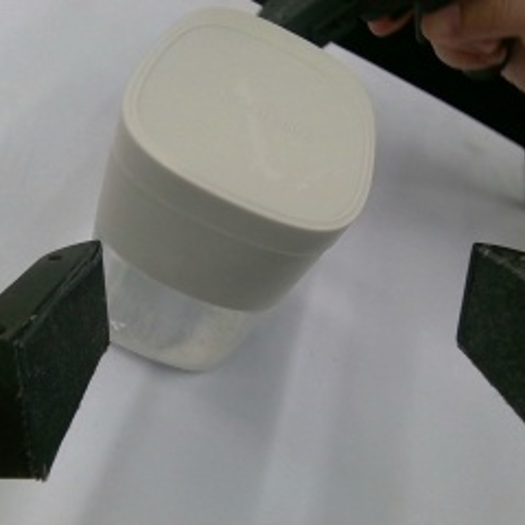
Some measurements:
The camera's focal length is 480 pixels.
Operator: Estimate the camera's range to the white container at (237, 180).
Robot: 0.126 m
Operator: Can I get the width of the white container at (237, 180)?
Robot: 0.066 m
Operator: Quick question, how long is the white container at (237, 180)?
Robot: 0.137 m
